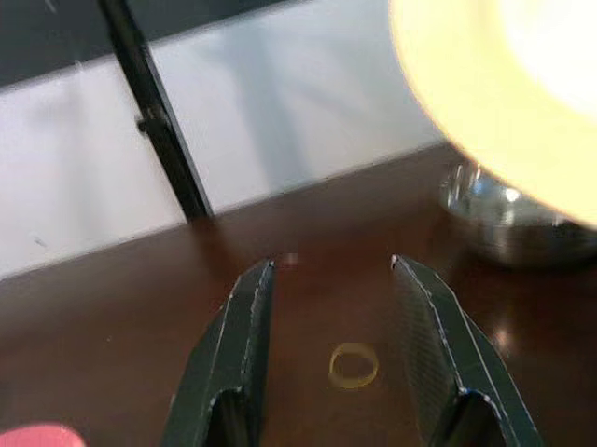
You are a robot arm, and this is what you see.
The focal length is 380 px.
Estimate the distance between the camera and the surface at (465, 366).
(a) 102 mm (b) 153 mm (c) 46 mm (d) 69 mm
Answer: (d)
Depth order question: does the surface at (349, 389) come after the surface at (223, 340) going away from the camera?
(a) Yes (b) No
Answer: (a)
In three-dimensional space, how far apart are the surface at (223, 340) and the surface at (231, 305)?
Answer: 9 mm
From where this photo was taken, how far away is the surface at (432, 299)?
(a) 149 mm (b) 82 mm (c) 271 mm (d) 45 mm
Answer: (b)
